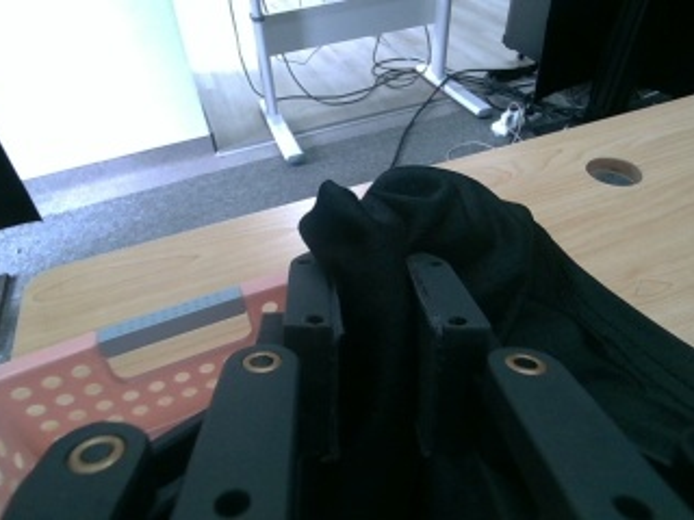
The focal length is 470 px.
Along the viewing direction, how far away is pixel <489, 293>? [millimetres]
Roughly 109 millimetres.

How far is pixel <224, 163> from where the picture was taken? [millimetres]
Around 1731 millimetres.

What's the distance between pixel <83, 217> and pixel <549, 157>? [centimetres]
~151.9 centimetres

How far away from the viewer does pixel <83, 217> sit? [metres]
Roughly 1.542 metres.

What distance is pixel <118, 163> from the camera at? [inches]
About 69.6 inches from the camera.

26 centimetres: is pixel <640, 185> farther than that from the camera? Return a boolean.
True

